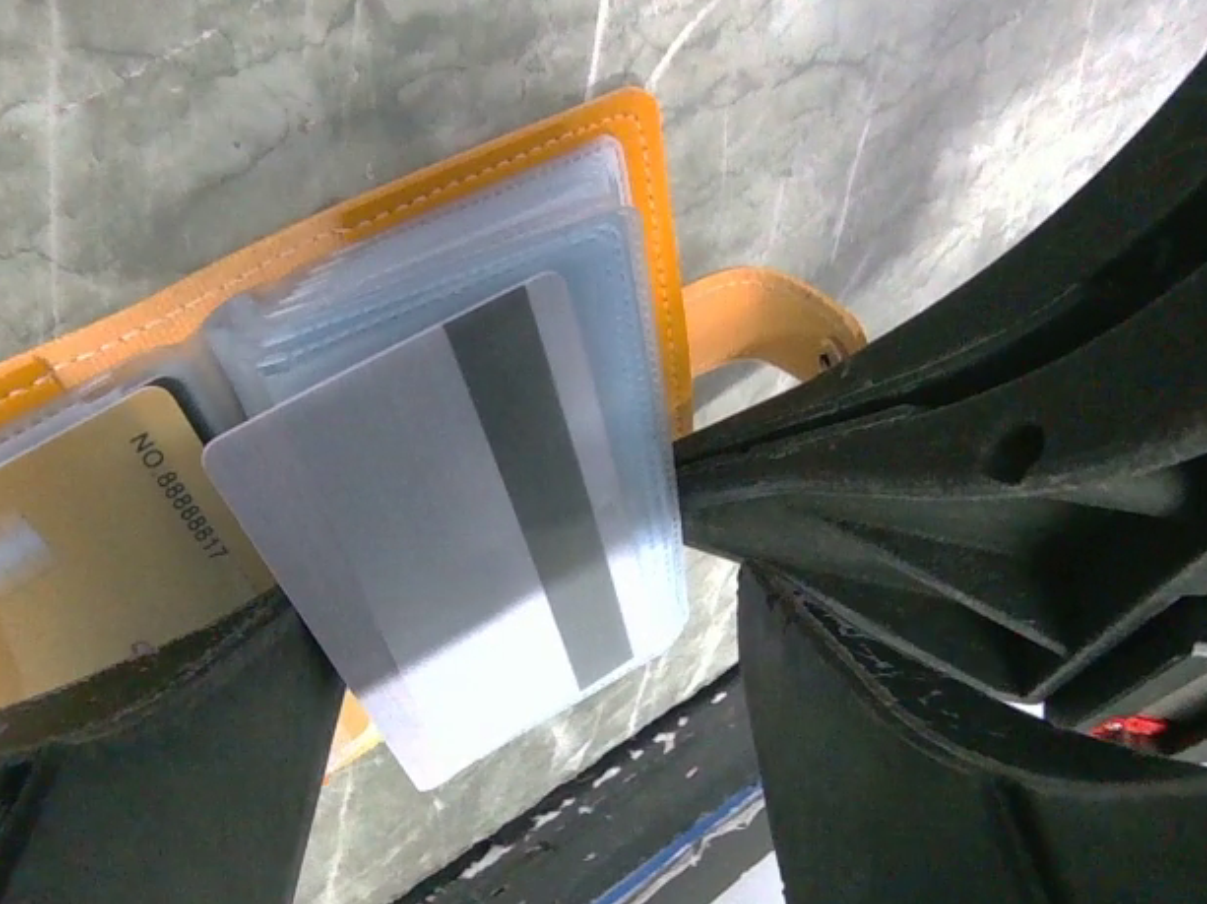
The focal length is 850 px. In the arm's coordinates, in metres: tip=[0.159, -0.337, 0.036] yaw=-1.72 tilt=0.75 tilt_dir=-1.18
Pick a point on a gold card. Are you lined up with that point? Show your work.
Gold card: pixel (79, 558)
Where the gripper would land if lowered straight down: (543, 575)
Error right in the image ≈ -0.065 m
Error up in the image ≈ 0.023 m
Image right, in the arm's axes = (cos(yaw), sin(yaw)) = (cos(-1.72), sin(-1.72)) = (-0.149, -0.989)
Image up, in the arm's axes = (-sin(yaw), cos(yaw)) = (0.989, -0.149)
Move = error right × image right + error up × image up = -0.065 × (-0.149, -0.989) + 0.023 × (0.989, -0.149) = (0.032, 0.061) m
Target = tip + move = (0.159, -0.337) + (0.032, 0.061) = (0.191, -0.276) m
Length of the move = √(0.032² + 0.061²) = 0.069 m
Lined up (within 0.02 m)? 0.069 ≥ 0.02, so no
